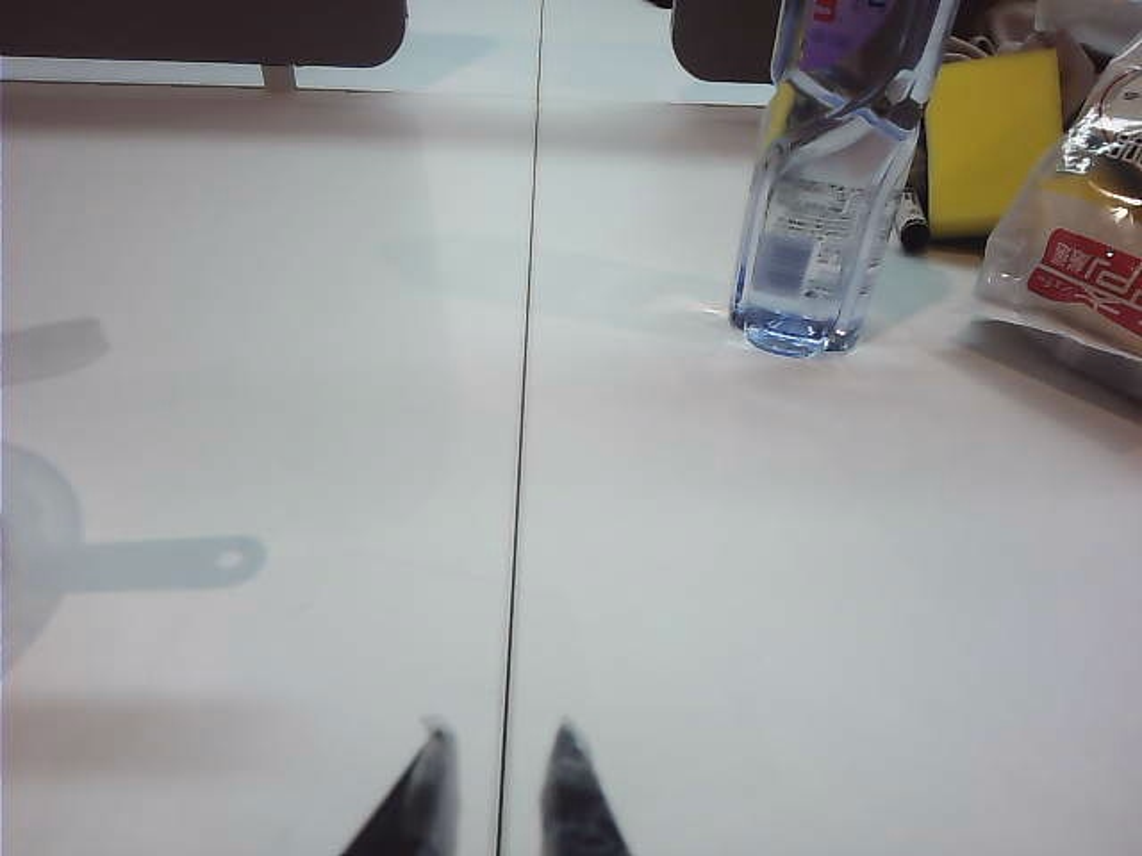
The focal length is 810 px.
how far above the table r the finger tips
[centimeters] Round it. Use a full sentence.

The tool tip's height over the table is 11 cm.

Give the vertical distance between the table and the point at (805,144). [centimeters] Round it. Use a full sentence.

Relative to the table, the height of the point at (805,144) is 9 cm.

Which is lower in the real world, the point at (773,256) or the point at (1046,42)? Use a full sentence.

The one that's lower is the point at (773,256).

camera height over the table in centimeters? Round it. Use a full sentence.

The camera is 20 cm above the table.

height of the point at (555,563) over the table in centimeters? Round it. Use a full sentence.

Measured up from the table, the point at (555,563) is at 0 cm.

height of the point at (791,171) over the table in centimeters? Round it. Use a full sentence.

Measured up from the table, the point at (791,171) is at 8 cm.

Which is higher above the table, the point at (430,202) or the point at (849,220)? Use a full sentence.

The one that's higher is the point at (849,220).

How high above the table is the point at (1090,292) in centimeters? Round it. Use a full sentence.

Relative to the table, the height of the point at (1090,292) is 4 cm.

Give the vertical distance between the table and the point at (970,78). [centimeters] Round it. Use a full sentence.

Relative to the table, the height of the point at (970,78) is 8 cm.

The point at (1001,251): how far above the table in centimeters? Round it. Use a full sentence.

Relative to the table, the height of the point at (1001,251) is 4 cm.

